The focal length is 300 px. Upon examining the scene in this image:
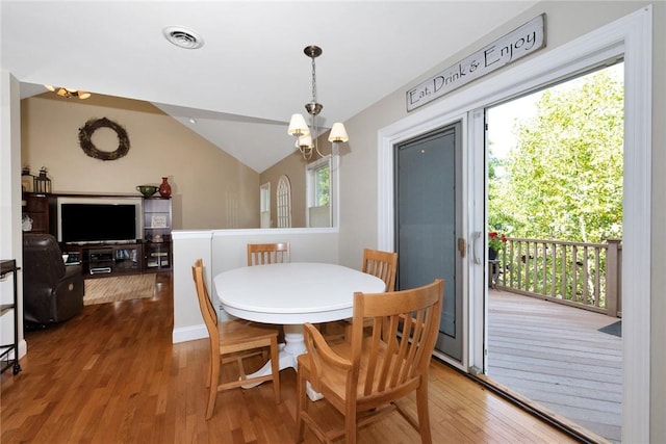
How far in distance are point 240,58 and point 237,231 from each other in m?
1.70

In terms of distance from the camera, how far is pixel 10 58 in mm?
2170

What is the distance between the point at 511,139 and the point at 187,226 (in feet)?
22.2

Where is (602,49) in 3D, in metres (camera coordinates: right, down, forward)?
(1.24, -0.80, 1.38)

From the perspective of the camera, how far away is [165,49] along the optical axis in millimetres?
2072

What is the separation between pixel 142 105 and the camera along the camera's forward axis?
6.27 metres

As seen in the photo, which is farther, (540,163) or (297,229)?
(540,163)

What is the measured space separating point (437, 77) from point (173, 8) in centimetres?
176

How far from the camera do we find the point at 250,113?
3270mm

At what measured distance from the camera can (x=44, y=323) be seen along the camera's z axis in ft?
10.0

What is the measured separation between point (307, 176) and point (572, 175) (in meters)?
3.92

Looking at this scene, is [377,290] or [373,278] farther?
[373,278]

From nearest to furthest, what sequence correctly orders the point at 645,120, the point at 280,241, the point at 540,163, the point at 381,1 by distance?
1. the point at 645,120
2. the point at 381,1
3. the point at 280,241
4. the point at 540,163

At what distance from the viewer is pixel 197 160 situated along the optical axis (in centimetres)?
691

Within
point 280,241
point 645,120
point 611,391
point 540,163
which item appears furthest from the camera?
point 540,163

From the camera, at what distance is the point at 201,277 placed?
1.67 metres

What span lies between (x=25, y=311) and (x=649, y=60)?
195 inches

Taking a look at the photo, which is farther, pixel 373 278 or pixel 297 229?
pixel 297 229

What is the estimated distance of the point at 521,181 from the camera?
5160mm

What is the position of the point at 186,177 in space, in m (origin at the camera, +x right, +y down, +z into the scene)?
(-3.32, -1.02, 6.80)

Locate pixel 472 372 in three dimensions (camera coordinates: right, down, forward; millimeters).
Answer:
(999, 1077, 2135)

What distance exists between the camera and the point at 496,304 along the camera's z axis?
3.93 meters

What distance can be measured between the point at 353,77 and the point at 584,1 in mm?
1503
